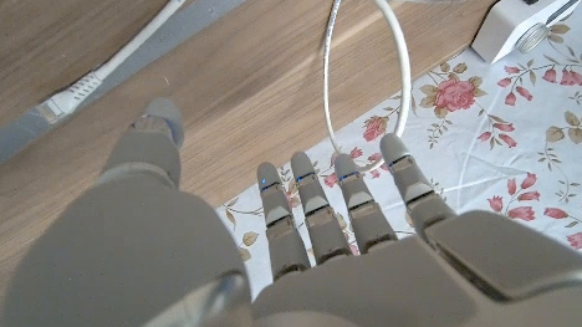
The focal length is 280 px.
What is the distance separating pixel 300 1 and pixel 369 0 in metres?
0.080

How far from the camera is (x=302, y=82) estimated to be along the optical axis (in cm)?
31.6

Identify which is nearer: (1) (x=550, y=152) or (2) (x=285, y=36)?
(2) (x=285, y=36)

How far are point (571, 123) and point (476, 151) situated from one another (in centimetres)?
12.3

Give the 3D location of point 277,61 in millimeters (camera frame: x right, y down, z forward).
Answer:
(-12, -88, 273)

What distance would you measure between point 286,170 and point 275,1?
0.835ft

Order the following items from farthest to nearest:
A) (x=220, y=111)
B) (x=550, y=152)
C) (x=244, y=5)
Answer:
(x=550, y=152) > (x=220, y=111) > (x=244, y=5)

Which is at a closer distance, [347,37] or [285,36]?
[285,36]

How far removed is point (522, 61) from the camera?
16.75 inches

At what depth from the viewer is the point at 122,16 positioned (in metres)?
0.180

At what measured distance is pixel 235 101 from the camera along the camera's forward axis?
0.285 meters

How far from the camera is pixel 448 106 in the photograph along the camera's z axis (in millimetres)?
422

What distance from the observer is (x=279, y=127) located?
361 millimetres

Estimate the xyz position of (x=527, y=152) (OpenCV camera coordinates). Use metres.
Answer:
(0.319, -0.013, 0.367)

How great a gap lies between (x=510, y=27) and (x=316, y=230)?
0.429m

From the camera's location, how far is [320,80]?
328 mm

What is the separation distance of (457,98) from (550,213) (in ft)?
0.608

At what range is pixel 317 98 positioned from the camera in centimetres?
35.6

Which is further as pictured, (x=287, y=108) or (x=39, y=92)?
(x=287, y=108)

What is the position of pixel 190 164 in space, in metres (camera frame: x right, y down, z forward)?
(-0.117, 0.002, 0.327)

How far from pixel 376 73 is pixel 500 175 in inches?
8.18

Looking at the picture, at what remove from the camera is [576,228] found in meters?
0.319

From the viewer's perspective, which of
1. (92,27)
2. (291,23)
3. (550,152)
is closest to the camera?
(92,27)
